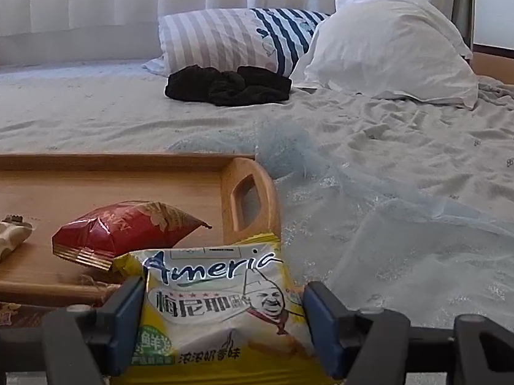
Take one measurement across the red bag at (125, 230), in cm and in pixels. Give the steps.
True size ≈ 8.4 cm
Edges: (57, 256), (181, 210)
Size in pixels = √((181 − 57)² + (256 − 210)²) = 132 px
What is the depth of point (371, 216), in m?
0.338
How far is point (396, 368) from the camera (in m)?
0.070
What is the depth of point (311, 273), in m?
0.279
